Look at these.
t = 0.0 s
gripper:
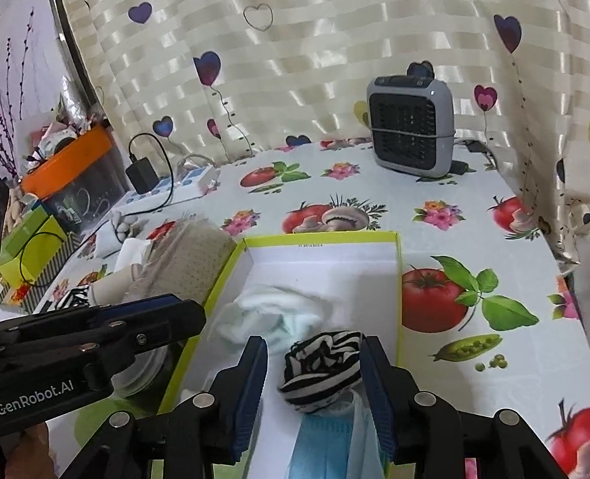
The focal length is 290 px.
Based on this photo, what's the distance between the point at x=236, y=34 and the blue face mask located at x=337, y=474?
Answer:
54.6 cm
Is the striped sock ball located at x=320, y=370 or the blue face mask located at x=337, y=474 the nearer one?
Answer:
the blue face mask
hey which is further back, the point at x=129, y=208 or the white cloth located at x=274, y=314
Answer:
the point at x=129, y=208
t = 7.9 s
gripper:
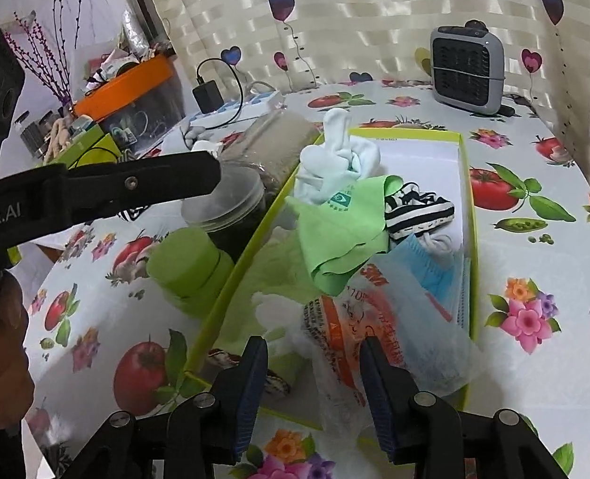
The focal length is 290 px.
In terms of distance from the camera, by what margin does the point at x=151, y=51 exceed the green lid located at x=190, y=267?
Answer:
38.6 cm
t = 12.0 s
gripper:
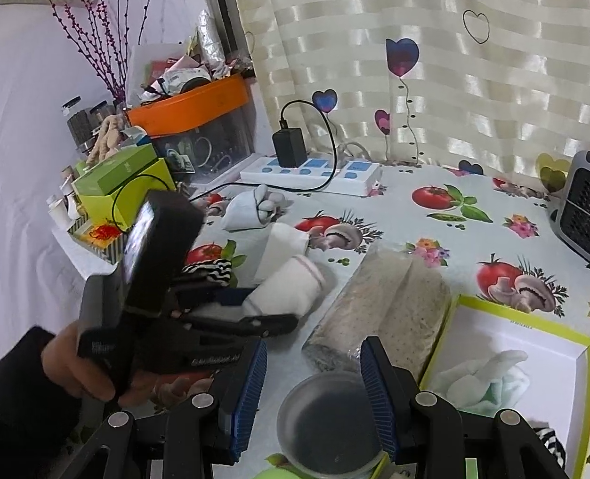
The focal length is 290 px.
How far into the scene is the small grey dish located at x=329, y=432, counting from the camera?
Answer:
13.7 cm
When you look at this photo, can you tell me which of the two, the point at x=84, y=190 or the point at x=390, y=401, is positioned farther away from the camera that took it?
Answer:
the point at x=84, y=190
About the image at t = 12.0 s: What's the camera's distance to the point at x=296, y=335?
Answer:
26.2 cm
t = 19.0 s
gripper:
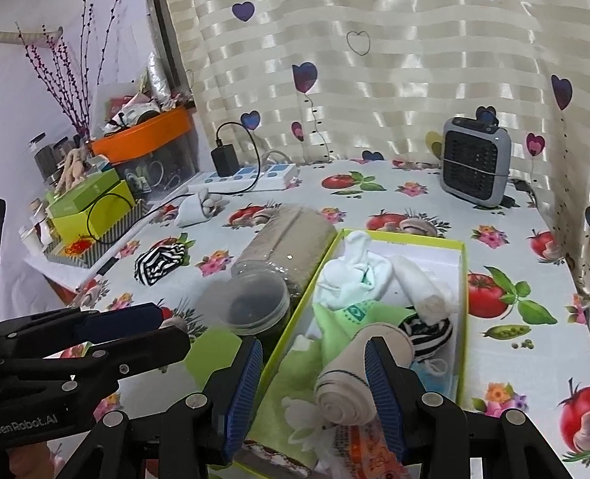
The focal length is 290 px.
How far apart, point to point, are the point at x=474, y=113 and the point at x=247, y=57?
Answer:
47.1 cm
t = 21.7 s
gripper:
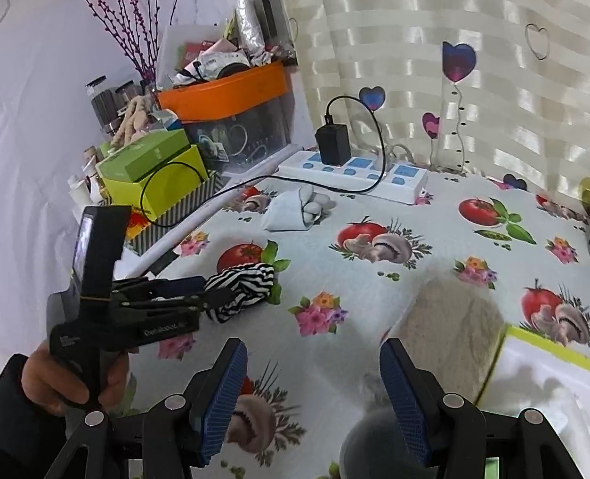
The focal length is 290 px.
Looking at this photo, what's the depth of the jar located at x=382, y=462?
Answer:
12.5 cm
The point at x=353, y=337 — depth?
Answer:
25.9 cm
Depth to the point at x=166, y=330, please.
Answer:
19.2 cm
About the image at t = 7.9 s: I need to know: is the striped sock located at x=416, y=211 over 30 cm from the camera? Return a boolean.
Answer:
false
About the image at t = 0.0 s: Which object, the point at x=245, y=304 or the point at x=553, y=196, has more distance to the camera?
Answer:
the point at x=553, y=196
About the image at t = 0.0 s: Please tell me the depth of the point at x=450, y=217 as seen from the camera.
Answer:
28.3 cm
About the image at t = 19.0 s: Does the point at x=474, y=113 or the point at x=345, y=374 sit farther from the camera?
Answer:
the point at x=474, y=113
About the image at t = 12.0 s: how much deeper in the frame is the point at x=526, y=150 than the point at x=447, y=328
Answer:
14.0 cm
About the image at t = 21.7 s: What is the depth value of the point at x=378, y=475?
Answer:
12.0 cm
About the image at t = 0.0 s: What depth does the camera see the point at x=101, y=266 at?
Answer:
41.5 cm
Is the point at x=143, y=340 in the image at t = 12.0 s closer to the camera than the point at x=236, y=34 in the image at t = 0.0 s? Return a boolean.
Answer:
true
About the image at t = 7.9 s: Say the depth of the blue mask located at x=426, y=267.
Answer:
15.0 cm
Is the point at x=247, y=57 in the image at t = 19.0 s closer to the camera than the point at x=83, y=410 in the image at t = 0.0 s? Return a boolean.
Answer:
false
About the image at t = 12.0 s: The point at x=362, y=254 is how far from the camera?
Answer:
33.0 cm
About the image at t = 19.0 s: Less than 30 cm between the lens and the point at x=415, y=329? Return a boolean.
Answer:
true
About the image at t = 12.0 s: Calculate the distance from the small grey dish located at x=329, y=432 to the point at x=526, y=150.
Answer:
47.7 cm
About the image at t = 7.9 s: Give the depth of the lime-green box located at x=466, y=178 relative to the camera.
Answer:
20.9 cm
